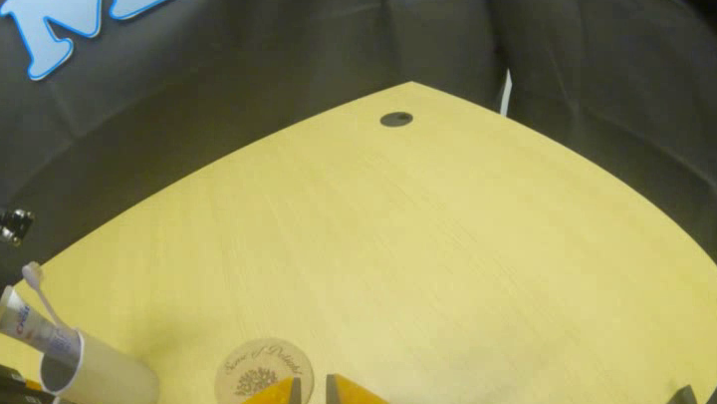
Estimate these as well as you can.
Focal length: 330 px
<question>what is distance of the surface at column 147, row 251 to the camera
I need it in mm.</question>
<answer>Around 390mm.</answer>
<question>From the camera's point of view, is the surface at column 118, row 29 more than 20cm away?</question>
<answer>yes</answer>
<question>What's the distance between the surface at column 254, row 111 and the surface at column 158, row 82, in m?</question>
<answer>Roughly 0.189m.</answer>
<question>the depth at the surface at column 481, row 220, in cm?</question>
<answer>I'd estimate 31.1cm.</answer>
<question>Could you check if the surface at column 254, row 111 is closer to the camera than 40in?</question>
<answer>yes</answer>
